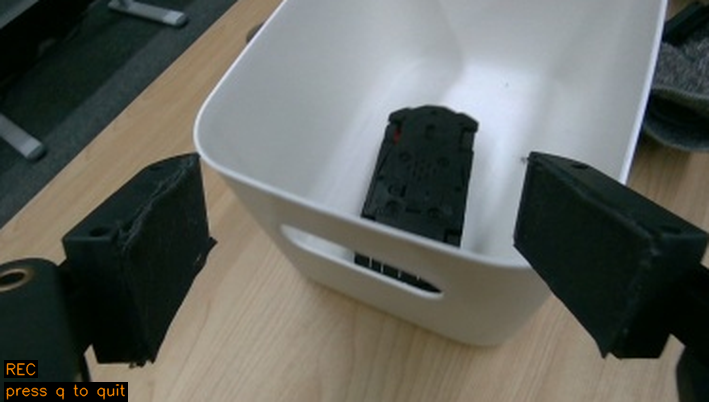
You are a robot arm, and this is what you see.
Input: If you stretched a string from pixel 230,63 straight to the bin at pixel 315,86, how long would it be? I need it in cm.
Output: 20.1cm
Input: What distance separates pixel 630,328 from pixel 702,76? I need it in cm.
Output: 34.8cm
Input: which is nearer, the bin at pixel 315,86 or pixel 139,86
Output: The bin at pixel 315,86
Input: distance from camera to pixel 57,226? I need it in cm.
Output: 37.2cm
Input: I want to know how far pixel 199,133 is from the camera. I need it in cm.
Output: 20.8cm
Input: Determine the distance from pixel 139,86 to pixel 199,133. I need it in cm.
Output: 153.3cm
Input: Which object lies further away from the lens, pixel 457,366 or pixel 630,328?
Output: Pixel 457,366
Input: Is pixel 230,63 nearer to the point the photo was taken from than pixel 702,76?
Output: No
